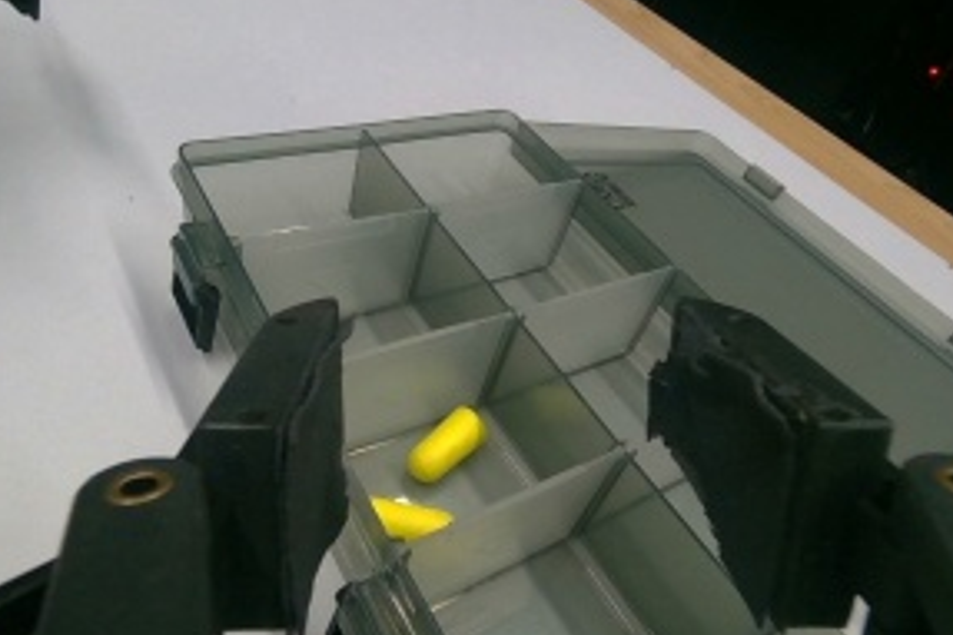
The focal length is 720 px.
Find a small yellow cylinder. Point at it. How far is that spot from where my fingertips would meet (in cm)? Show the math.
Where the fingertips would meet: pixel (500, 361), depth ≈ 11.2 cm
Small yellow cylinder: pixel (446, 447), depth ≈ 19.7 cm
Forward = object depth − fingertip depth = 19.7 − 11.2 = 8.5 cm
Right of the fingertips ≈ -0.8 cm
Down from the fingertips ≈ 3.0 cm
Distance = √(forward² + right² + down²) = √(8.5² + (-0.8)² + 3.0²) = 9.0 cm
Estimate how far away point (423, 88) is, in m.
0.37
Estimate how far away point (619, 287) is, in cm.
21.8
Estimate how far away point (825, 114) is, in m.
1.40
